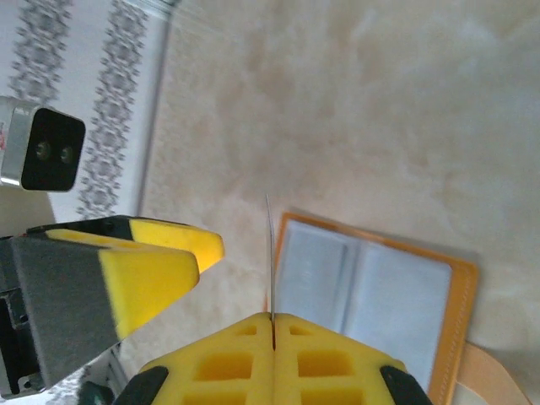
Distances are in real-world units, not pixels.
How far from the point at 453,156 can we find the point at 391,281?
0.263ft

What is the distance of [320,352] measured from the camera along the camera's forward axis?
70 millimetres

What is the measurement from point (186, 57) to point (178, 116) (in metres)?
0.104

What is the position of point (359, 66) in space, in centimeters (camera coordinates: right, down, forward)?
(6.7, -10.6, 25.1)

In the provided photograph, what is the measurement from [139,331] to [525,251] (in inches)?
22.88

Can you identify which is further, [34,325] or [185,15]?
[185,15]

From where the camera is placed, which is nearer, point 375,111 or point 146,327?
point 375,111

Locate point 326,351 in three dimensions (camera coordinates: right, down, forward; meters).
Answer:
(0.012, 0.031, 0.070)

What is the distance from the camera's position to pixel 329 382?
0.059 metres

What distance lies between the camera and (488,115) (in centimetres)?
17.4

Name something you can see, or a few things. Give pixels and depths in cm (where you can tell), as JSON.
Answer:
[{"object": "holder", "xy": [371, 305], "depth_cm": 20.6}, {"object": "card", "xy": [269, 253]}]

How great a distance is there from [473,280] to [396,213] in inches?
2.34

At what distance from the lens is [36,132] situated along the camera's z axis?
6.32 inches

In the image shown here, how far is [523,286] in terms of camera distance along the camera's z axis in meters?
0.153

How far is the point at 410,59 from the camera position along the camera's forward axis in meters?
0.216

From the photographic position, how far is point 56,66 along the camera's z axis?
60.5cm

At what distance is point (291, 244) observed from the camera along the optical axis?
0.268 m

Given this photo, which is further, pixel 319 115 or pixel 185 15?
pixel 185 15
